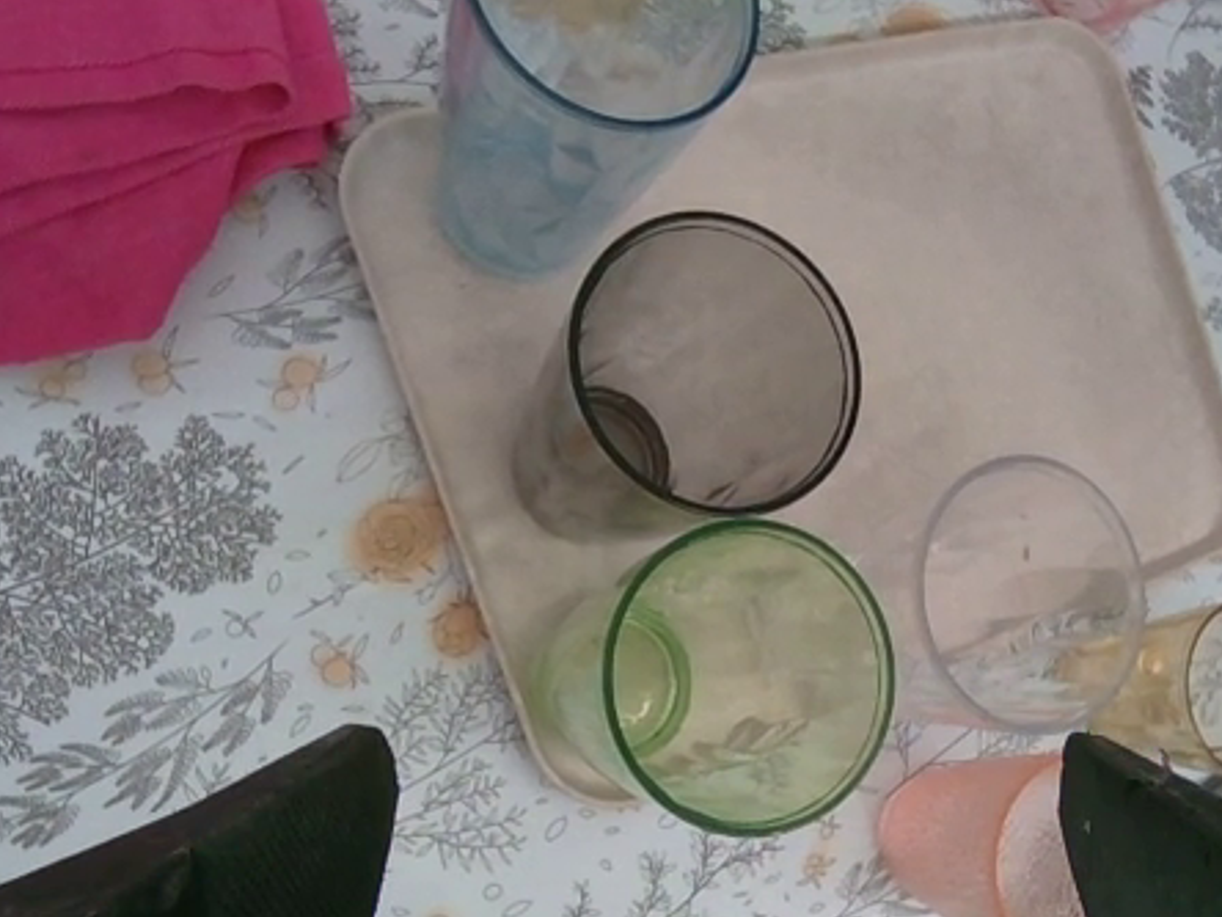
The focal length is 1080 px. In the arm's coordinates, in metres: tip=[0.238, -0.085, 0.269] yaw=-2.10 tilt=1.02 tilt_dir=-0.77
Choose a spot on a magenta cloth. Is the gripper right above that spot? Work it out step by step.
Magenta cloth: at (59, 117)
Where the gripper would land: (468, 739)
Error right in the picture ≈ -0.137 m
Error up in the picture ≈ 0.190 m
Picture right, in the arm's axes = (cos(yaw), sin(yaw)) = (cos(-2.10), sin(-2.10)) = (-0.505, -0.863)
Picture up, in the arm's axes = (-sin(yaw), cos(yaw)) = (0.863, -0.505)
Move = error right × picture right + error up × picture up = -0.137 × (-0.505, -0.863) + 0.190 × (0.863, -0.505) = (0.233, 0.022) m
New position = tip + move = (0.238, -0.085) + (0.233, 0.022) = (0.471, -0.063) m
Length of the move = √(0.233² + 0.022²) = 0.234 m
Lined up (within 0.02 m)? 0.234 ≥ 0.02, so no
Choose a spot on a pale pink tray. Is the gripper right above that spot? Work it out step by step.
Pale pink tray: at (959, 174)
Where the gripper would land: (468, 739)
Error right in the picture ≈ 0.213 m
Error up in the picture ≈ 0.257 m
Picture right, in the arm's axes = (cos(yaw), sin(yaw)) = (cos(-2.10), sin(-2.10)) = (-0.505, -0.863)
Picture up, in the arm's axes = (-sin(yaw), cos(yaw)) = (0.863, -0.505)
Move = error right × picture right + error up × picture up = 0.213 × (-0.505, -0.863) + 0.257 × (0.863, -0.505) = (0.114, -0.314) m
New position = tip + move = (0.238, -0.085) + (0.114, -0.314) = (0.352, -0.399) m
Length of the move = √(0.114² + (-0.314)²) = 0.334 m
Lined up (within 0.02 m)? 0.334 ≥ 0.02, so no
